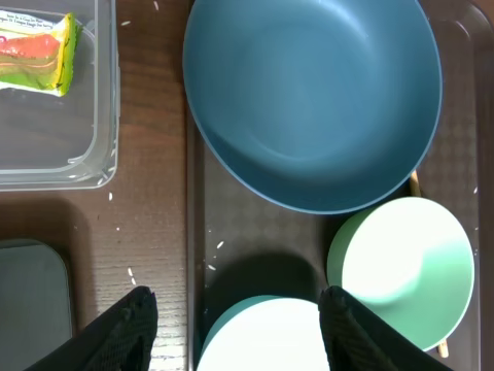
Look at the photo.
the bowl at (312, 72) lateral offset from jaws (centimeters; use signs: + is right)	+7
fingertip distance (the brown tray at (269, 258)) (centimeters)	18
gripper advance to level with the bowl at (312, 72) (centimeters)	23
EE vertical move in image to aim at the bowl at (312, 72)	up
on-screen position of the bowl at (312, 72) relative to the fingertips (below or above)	above
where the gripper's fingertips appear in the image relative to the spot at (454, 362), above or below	above
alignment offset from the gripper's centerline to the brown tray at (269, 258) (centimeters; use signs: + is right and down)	(+3, +10)
